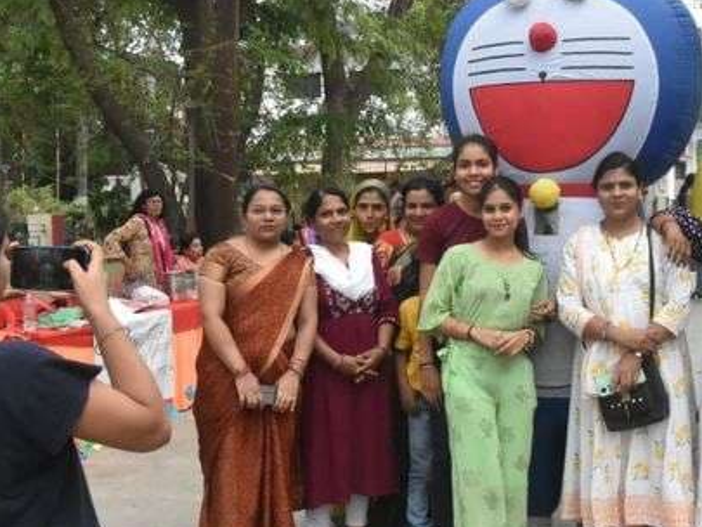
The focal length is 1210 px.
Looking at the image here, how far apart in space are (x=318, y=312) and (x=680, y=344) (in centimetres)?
130

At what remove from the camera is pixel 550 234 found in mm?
4436

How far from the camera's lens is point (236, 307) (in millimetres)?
4201

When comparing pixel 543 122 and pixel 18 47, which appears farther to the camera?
pixel 18 47

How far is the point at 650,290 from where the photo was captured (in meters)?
3.98

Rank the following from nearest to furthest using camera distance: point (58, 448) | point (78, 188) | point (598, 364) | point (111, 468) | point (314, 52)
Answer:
point (58, 448), point (598, 364), point (111, 468), point (314, 52), point (78, 188)

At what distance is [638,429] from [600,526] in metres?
0.36

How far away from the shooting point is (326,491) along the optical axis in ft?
14.6

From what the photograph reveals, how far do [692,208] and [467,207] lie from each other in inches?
37.4

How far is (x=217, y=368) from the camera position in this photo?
4174 millimetres

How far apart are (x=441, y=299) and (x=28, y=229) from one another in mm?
8778

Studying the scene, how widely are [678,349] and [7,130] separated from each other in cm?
1131

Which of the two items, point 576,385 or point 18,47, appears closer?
point 576,385

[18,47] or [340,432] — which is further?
[18,47]

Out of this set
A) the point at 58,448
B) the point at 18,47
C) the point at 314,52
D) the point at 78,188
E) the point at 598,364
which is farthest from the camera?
the point at 78,188

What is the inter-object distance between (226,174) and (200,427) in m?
7.18

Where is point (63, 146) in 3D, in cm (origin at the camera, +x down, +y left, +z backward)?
(-193, 472, -2040)

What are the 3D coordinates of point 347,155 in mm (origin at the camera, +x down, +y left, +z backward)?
(-1261, 34, -14112)

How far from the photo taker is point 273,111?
44.6ft

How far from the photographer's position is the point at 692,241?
403cm

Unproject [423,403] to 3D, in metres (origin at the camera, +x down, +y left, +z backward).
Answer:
(0.51, -0.27, -4.41)

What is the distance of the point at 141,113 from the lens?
36.7 ft

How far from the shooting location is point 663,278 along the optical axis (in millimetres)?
3983
